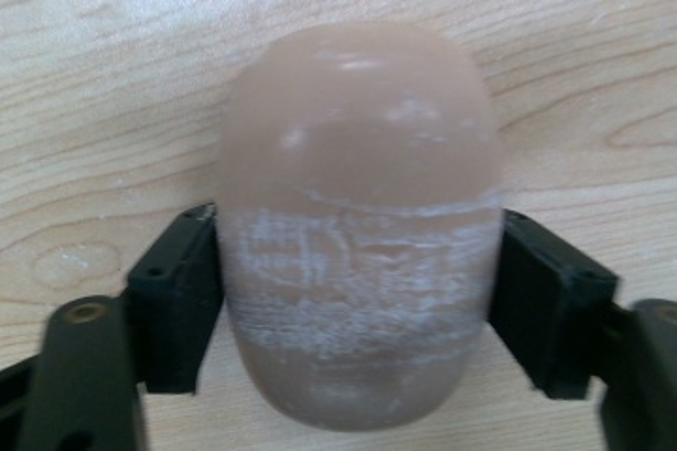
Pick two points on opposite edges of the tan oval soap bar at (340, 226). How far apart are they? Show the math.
Physical size ≈ 5.0 cm
Endpoints: (217, 226), (501, 226)
Size in pixels = 501 - 217 = 284 px
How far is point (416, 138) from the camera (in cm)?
6.2
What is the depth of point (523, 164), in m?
0.095
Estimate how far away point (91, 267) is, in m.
0.105
